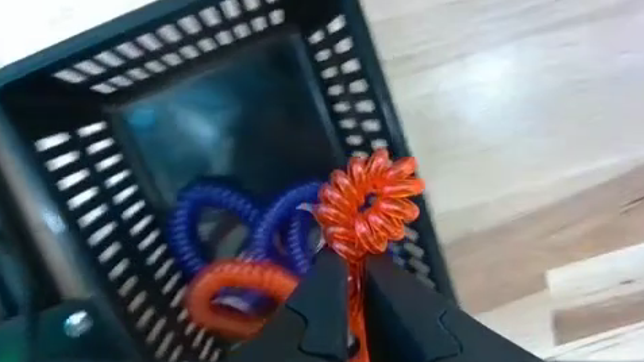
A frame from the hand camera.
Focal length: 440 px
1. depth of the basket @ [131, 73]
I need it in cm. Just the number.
15.9
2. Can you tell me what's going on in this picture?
A dark gripper holds a coiled orange band above a dark slotted basket containing blue and orange coils, with a pale wood-patterned surface beside it.
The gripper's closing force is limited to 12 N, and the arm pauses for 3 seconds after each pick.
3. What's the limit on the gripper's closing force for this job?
The gripper's closing force is limited to 12 N.
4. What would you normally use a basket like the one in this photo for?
It is normally used for holding and storing small items.
